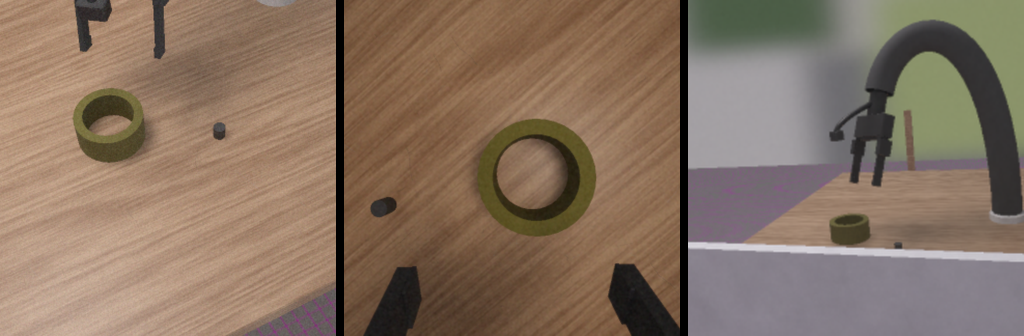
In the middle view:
Can you confirm the jaws are lined up with the roll of tape to within 0.04 metres?
Nope
Relative to the gripper, how far over to the left or right is the cap?
Left: 0.127 metres
